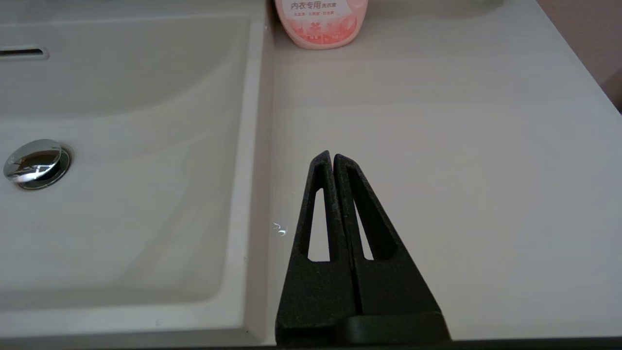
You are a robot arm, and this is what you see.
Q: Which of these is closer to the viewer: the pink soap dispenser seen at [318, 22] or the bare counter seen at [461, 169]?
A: bare counter
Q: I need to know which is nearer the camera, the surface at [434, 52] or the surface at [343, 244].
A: surface at [343, 244]
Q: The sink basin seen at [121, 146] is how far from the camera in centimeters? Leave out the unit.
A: 39.7
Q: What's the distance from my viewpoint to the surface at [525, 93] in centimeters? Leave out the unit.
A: 34.7
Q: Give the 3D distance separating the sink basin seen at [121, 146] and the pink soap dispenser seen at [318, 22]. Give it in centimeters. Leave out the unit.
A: 29.1
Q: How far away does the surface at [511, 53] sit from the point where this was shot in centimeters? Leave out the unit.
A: 38.1
